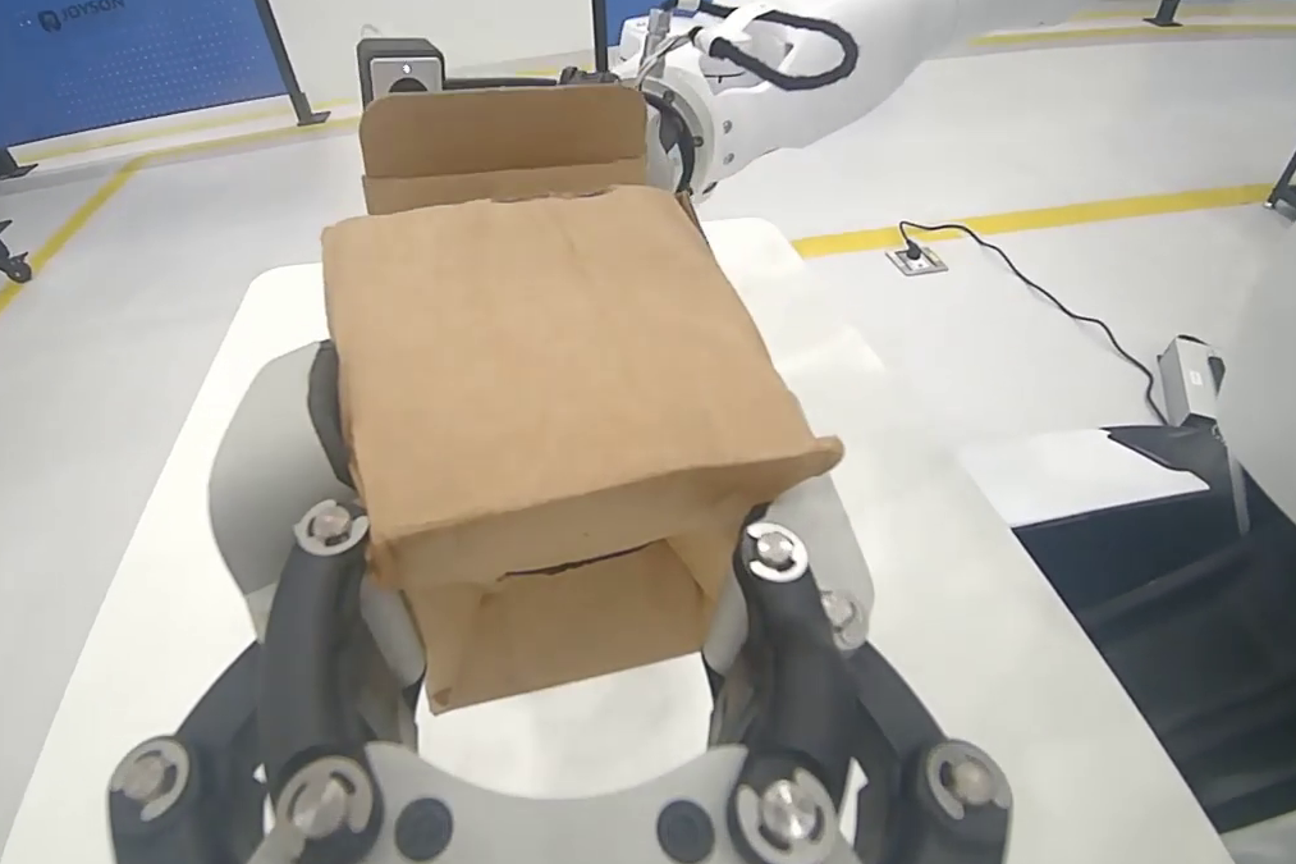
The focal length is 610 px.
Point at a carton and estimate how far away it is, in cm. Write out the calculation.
Pixel: (546, 378)
Edge pixels: (343, 421), (754, 327)
Span in pixels = sqrt((754 - 343)^2 + (421 - 327)^2) = 422 px
Actual span: about 7.0 cm
Depth = focal length * actual span / span in pixels = 610 * 7.0 / 422 = 10.1 cm
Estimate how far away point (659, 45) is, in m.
0.28
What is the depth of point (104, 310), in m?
1.85
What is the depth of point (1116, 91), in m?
2.32
